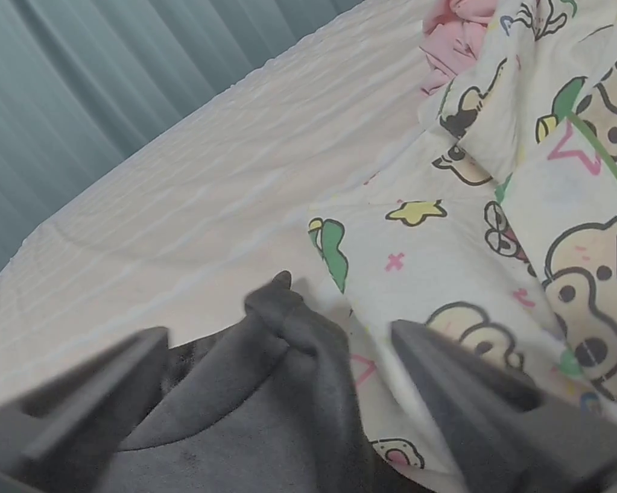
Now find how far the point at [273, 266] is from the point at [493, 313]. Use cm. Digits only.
15.3
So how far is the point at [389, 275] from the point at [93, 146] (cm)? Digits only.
149.7
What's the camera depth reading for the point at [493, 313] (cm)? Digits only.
8.5
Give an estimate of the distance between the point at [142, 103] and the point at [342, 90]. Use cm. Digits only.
111.3
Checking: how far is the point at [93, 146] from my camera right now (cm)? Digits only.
115.2
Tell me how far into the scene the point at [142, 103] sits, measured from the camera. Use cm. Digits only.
110.3
